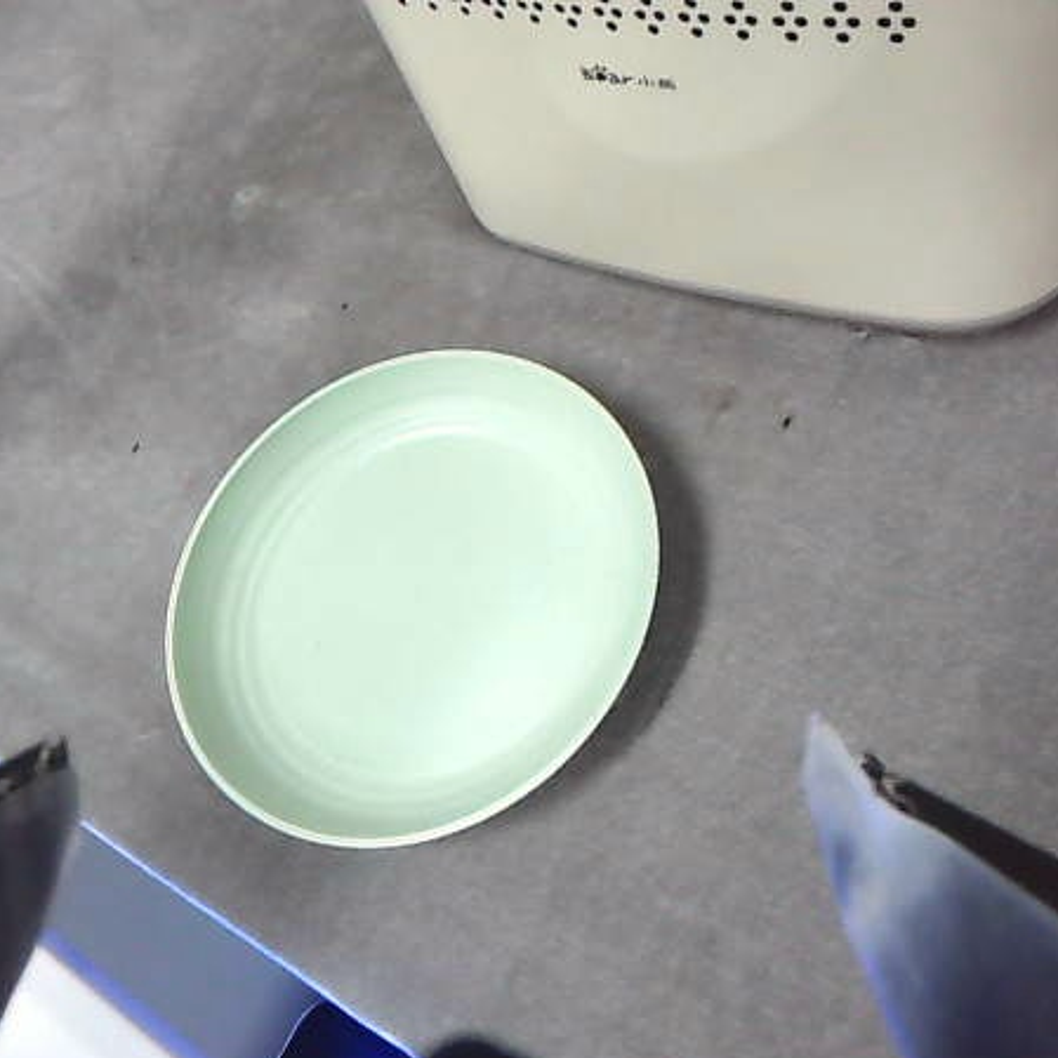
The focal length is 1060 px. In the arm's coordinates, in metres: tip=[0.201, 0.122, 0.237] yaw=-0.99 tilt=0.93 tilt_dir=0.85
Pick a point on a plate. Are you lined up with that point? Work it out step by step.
Plate: pixel (415, 592)
Spot straight below the gripper: (696, 1005)
Gap right in the image ≈ -0.089 m
Gap up in the image ≈ 0.148 m
Image right, in the arm's axes = (cos(yaw), sin(yaw)) = (cos(-0.99), sin(-0.99)) = (0.549, -0.836)
Image up, in the arm's axes = (-sin(yaw), cos(yaw)) = (0.836, 0.549)
Move = gap right · image right + gap up · image up = -0.089 · (0.549, -0.836) + 0.148 · (0.836, 0.549) = (0.075, 0.156) m
Goal = tip + move = (0.201, 0.122) + (0.075, 0.156) = (0.276, 0.278) m
Length of the move = √(0.075² + 0.156²) = 0.173 m
Lined up (within 0.02 m)? 0.173 ≥ 0.02, so no
